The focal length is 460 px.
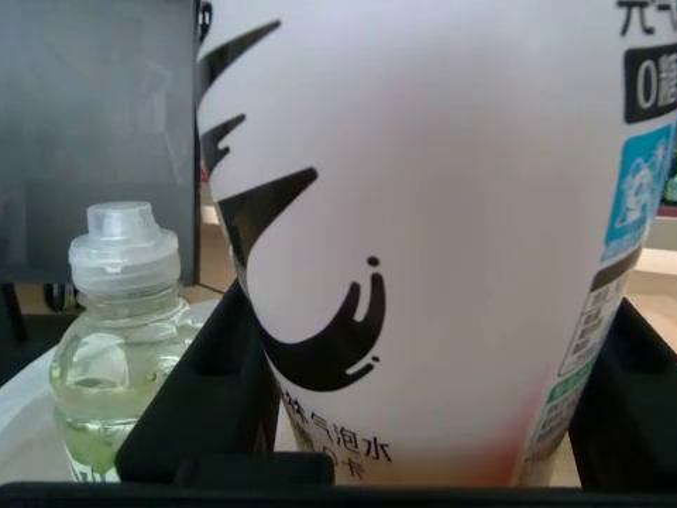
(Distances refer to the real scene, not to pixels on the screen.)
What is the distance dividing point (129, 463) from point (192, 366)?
0.019m

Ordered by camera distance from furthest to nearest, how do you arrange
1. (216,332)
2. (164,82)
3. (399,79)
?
(164,82) → (216,332) → (399,79)

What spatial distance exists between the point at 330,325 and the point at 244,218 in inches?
0.74

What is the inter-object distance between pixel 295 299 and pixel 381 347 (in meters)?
0.014

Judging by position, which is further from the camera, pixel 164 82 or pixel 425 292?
pixel 164 82

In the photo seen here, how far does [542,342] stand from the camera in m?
0.061

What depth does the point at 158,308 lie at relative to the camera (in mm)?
187

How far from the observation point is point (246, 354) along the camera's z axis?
8.5cm

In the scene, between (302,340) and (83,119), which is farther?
(83,119)

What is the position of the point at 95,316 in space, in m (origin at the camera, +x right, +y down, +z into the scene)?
(-0.085, 0.022, 0.169)

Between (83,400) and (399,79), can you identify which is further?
(83,400)

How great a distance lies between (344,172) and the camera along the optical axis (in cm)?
5.3

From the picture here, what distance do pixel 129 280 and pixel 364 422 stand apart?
13.1 centimetres

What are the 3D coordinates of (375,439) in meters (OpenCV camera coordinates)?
(0.006, 0.029, 0.072)

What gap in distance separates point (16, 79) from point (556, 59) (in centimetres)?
52.3

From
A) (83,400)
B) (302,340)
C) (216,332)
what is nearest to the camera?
(302,340)

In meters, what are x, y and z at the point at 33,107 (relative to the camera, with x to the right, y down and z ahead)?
(-0.275, -0.133, 0.441)

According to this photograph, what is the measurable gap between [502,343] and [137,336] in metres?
0.152

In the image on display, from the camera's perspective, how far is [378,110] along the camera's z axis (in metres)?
0.049

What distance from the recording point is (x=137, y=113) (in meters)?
0.425

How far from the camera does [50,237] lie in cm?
44.5

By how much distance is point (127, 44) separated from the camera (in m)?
0.419

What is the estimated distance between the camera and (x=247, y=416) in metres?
0.074
